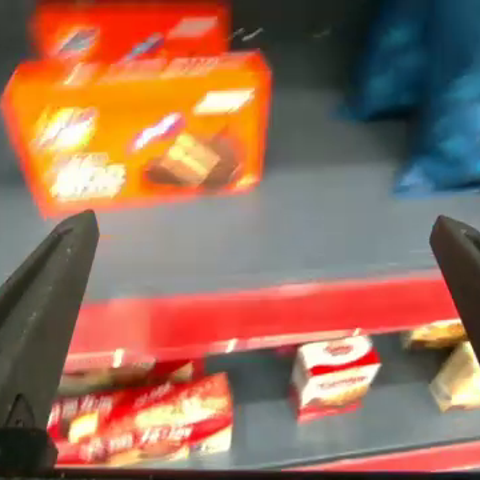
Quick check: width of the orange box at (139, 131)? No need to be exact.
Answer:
110 millimeters or so.
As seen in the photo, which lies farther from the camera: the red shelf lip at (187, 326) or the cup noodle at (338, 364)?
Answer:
The cup noodle, it's more distant.
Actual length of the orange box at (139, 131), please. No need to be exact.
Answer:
My estimate is 192 millimeters.
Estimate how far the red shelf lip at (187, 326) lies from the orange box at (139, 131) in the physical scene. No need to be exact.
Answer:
Around 152 millimeters.
